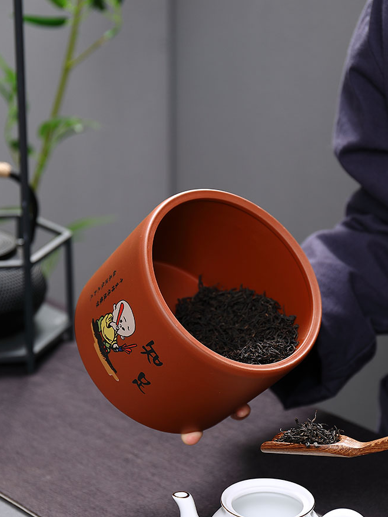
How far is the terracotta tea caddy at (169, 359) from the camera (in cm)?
162.8
